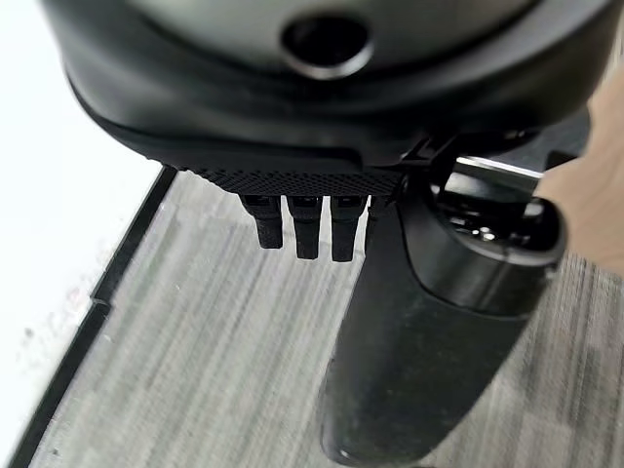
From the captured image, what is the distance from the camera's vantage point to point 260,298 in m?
0.625

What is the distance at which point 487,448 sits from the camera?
47.8 cm

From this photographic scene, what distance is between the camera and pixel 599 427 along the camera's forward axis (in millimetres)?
459

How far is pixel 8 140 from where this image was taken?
18.17 inches

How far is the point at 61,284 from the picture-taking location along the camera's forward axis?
0.594m

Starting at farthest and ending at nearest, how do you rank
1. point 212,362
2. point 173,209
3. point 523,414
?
point 173,209 → point 212,362 → point 523,414

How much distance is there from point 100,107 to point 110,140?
0.717m

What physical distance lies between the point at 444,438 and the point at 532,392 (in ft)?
1.795

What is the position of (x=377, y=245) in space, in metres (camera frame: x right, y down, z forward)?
(0.013, 0.000, 0.071)

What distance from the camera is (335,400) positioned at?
86 mm

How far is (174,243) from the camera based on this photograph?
70.2 centimetres

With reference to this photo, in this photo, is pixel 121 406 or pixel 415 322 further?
pixel 121 406

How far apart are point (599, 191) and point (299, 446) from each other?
1.974 ft

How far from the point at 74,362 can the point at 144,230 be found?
319mm

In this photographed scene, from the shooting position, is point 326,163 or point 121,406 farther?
point 121,406

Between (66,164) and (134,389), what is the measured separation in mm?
461

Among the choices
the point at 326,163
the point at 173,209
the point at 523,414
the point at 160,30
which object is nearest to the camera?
the point at 160,30

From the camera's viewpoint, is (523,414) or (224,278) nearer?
(523,414)

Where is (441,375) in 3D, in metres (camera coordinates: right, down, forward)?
(0.027, 0.030, 0.068)

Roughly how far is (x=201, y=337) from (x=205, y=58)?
26.04 inches

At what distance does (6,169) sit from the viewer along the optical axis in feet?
1.538

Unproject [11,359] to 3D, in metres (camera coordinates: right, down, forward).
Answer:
(-0.589, 0.211, 0.539)

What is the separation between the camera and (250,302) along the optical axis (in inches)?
24.66
